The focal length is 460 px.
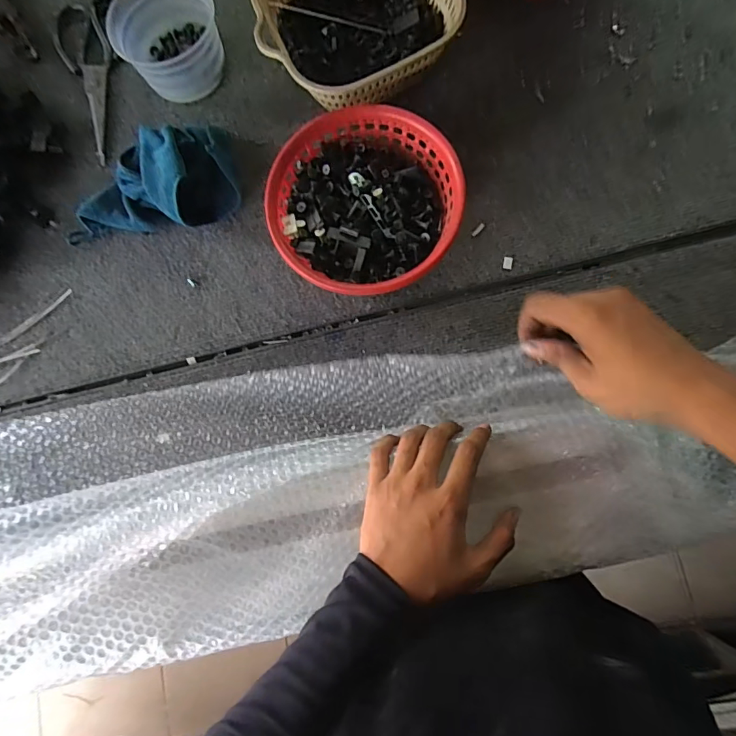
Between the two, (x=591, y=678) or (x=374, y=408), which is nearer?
(x=591, y=678)

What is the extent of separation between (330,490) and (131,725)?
4.754 feet

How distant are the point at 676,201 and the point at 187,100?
0.570 m

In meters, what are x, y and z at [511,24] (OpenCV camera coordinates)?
(0.162, -0.387, 0.520)

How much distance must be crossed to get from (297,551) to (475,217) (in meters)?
0.394

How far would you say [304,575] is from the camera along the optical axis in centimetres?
42.0

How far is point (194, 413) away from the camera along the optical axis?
1.617 ft

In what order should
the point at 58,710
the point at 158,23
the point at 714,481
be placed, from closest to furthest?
the point at 714,481 → the point at 158,23 → the point at 58,710

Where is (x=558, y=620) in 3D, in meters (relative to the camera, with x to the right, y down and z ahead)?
(0.152, 0.201, 0.365)

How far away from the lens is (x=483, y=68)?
52.1 cm

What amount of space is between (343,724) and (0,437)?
18.43 inches

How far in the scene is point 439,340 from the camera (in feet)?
1.629

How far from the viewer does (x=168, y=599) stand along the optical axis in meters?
0.418

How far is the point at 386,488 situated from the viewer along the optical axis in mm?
394

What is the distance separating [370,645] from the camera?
0.331 meters

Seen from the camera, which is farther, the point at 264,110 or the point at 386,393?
the point at 264,110

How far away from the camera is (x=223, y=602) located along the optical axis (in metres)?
0.425

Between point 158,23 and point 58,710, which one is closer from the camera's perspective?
point 158,23

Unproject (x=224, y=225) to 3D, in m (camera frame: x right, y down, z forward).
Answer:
(-0.166, -0.165, 0.531)

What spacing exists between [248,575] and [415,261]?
34.3 centimetres

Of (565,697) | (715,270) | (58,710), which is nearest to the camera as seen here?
(565,697)

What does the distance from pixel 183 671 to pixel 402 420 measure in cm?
140.7

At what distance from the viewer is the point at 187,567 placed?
0.424 m
